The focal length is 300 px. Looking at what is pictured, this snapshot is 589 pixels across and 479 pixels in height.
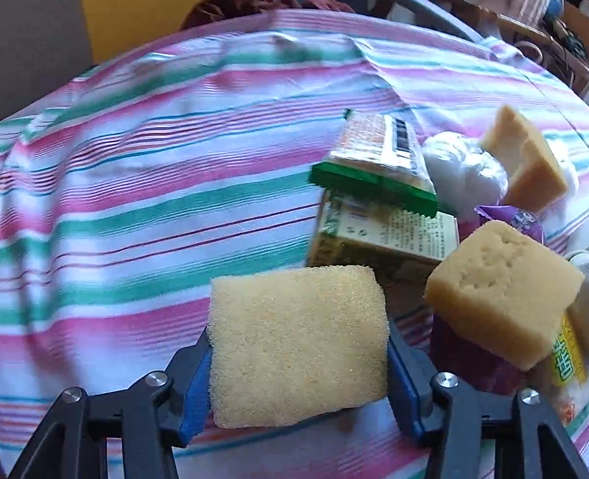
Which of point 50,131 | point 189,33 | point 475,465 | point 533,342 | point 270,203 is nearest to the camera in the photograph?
point 475,465

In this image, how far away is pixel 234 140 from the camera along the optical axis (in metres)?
0.19

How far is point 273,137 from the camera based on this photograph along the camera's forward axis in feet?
0.65

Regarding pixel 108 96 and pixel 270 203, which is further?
pixel 108 96

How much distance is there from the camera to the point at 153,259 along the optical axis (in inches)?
5.78

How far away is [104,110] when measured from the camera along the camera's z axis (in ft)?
0.67

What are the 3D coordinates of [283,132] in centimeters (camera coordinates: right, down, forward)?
(-0.8, -7.4, 20.0)

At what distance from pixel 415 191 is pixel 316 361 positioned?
0.09m

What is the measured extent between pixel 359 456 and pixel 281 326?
2.88 inches

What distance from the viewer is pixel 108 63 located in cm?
28.8

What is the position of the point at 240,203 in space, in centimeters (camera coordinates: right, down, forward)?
(-3.0, -2.0, 16.9)

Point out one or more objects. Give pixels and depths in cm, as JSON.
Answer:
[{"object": "sponge block", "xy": [502, 290], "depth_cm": 9.3}, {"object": "printed carton", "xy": [386, 236], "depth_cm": 13.1}, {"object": "striped cloth", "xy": [135, 171], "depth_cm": 17.4}, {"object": "green-edged snack pack", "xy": [379, 159], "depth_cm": 13.3}, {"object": "flat yellow sponge", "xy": [297, 347], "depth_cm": 9.9}]

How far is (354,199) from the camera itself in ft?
0.45

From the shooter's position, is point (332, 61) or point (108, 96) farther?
point (332, 61)

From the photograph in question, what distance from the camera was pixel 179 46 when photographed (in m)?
0.23

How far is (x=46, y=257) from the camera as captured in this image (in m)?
0.14

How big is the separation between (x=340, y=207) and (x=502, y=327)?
8.5 centimetres

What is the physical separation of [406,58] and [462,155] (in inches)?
7.44
